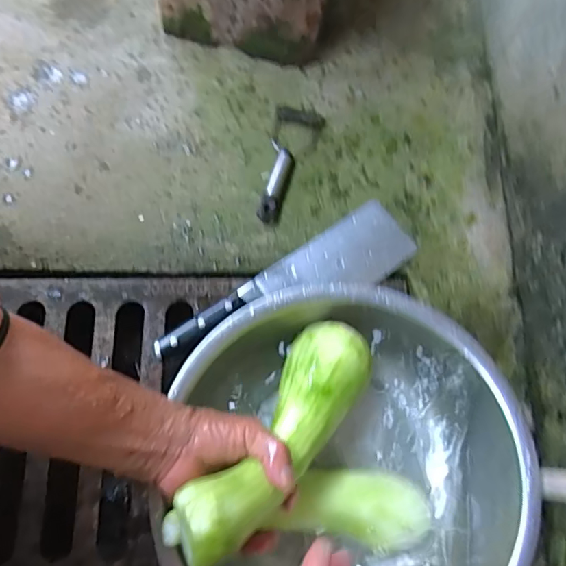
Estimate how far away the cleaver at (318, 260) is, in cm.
53.2
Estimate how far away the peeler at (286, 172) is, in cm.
58.5
